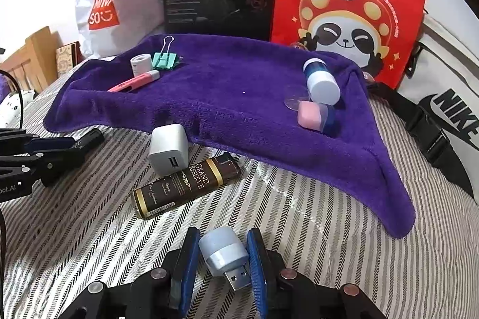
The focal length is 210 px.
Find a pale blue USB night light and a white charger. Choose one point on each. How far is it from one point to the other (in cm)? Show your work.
Pale blue USB night light: at (225, 251), depth ≈ 9.9 cm
White charger: at (168, 149), depth ≈ 13.5 cm
Offset in the image plane ≈ 6.7 cm
Depth offset = 13.5 - 9.9 = 3.6 cm
Distance = sqrt(offset in the image plane^2 + depth offset^2) = sqrt(6.7^2 + 3.6^2) = 7.6 cm
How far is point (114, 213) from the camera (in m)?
0.135
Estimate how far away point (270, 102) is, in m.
0.207
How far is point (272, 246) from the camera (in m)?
0.123
